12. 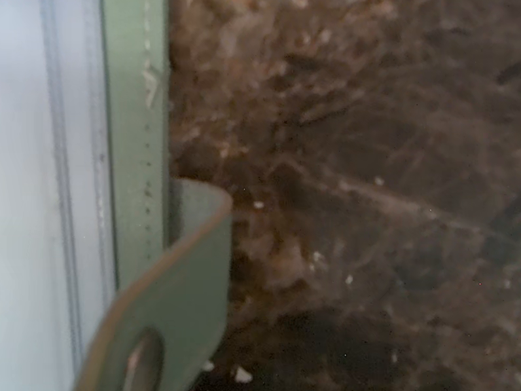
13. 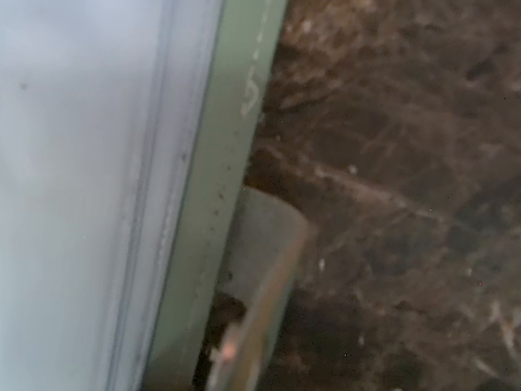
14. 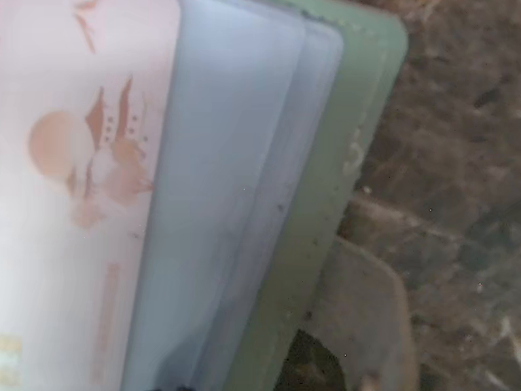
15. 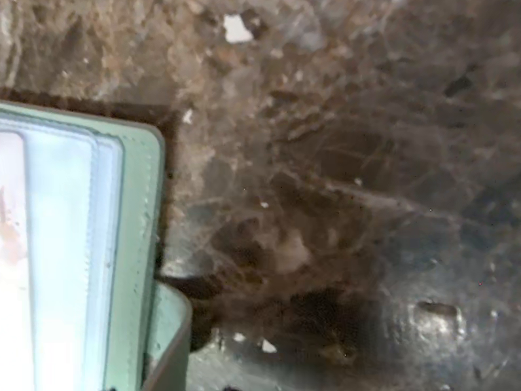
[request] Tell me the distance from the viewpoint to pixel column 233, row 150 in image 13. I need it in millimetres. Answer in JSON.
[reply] {"answer_mm": 84}
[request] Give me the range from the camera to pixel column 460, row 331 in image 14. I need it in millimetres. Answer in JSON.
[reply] {"answer_mm": 115}
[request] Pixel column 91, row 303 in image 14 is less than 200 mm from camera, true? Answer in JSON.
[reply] {"answer": true}
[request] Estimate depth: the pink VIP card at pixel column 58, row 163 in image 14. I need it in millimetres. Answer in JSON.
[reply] {"answer_mm": 78}
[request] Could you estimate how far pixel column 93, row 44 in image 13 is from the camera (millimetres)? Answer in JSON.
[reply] {"answer_mm": 71}
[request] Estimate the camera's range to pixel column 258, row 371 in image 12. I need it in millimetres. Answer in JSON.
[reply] {"answer_mm": 101}
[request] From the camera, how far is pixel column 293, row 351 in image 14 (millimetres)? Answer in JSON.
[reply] {"answer_mm": 110}
